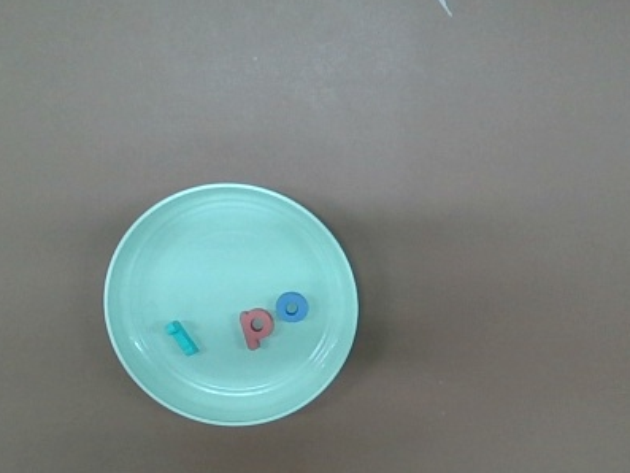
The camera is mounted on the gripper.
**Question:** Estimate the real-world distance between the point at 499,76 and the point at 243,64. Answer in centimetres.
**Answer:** Roughly 20 centimetres.

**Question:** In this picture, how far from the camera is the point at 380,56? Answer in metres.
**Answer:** Roughly 0.47 metres.

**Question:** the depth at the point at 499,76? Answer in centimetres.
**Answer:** Roughly 48 centimetres.

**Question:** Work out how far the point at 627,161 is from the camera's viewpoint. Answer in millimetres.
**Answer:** Roughly 489 millimetres.

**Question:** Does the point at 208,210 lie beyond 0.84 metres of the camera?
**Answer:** No.

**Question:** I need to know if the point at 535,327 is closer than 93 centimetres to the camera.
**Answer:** Yes.

